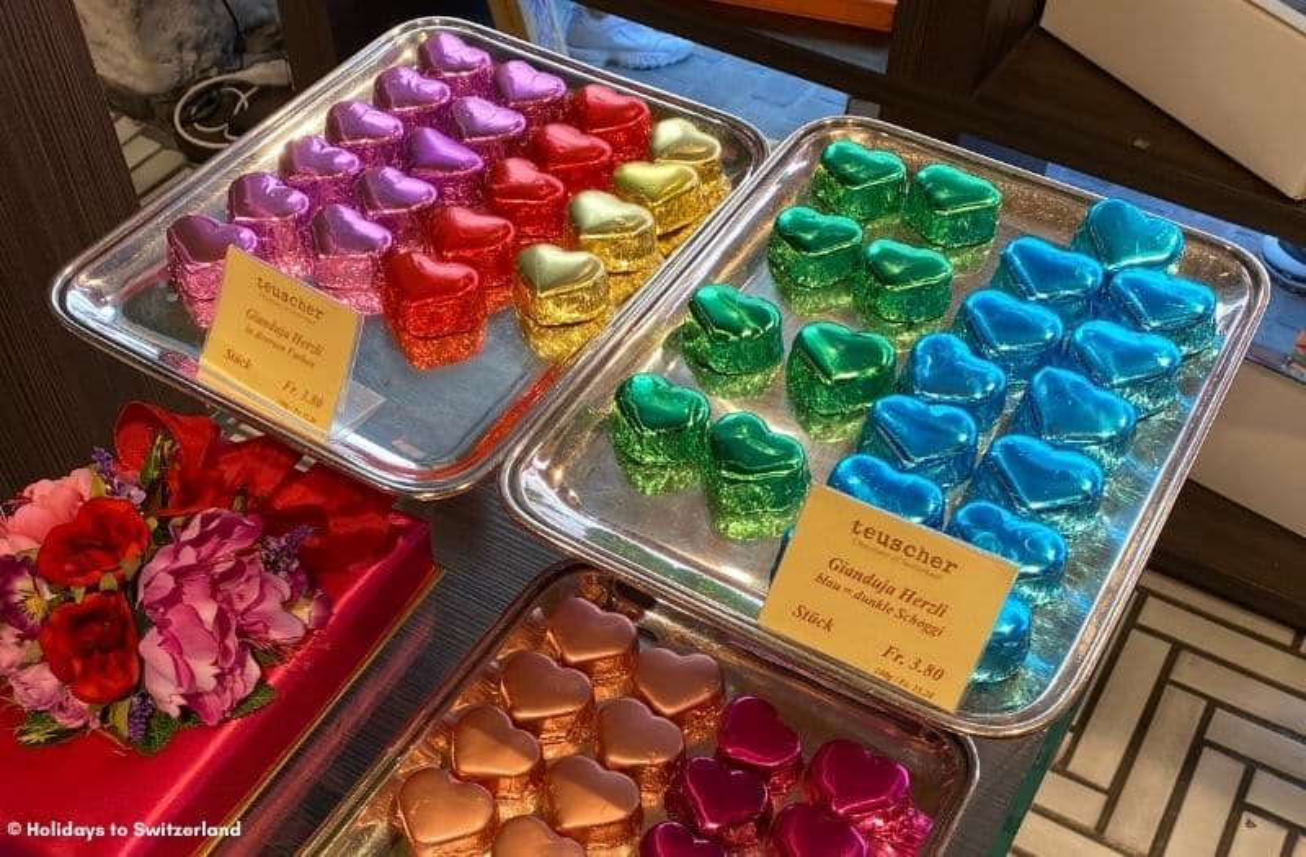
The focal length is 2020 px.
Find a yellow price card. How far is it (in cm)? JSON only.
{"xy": [887, 596], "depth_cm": 53.9}
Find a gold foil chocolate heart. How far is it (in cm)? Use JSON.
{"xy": [497, 754], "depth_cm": 63.5}
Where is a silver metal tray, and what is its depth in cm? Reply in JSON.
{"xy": [737, 575], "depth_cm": 60.2}
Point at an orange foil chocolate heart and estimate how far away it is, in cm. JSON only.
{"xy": [547, 701], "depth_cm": 64.9}
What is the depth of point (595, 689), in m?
0.67
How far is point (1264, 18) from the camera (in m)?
0.72
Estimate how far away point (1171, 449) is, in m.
0.63
